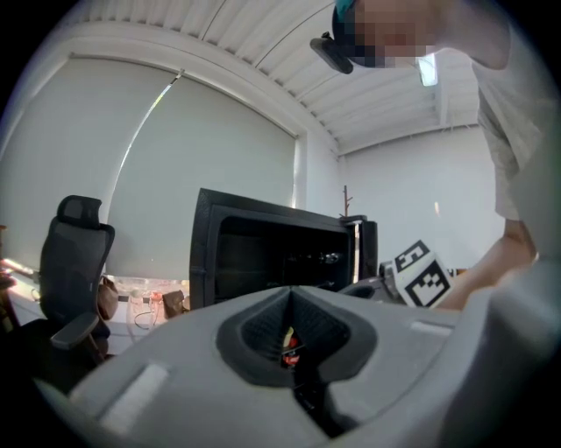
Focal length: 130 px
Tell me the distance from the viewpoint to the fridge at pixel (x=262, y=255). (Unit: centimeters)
I'd estimate 52.3 cm.
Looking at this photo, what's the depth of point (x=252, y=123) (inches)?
Point (x=252, y=123) sits about 53.5 in away.
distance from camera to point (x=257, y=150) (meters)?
1.390 m.
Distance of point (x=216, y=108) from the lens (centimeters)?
Around 103.9 cm.
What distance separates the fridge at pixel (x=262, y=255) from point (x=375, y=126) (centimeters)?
The distance is about 273.5 cm.
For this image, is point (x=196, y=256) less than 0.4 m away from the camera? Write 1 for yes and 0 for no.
1
